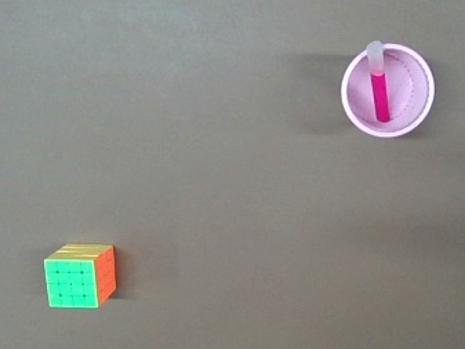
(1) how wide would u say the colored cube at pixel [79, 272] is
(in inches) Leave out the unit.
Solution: 3.0
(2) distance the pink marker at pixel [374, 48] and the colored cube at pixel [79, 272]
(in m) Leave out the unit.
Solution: 0.411
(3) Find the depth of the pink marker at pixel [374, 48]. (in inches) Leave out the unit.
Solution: 19.7
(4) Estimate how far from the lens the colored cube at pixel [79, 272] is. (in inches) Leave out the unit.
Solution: 24.2
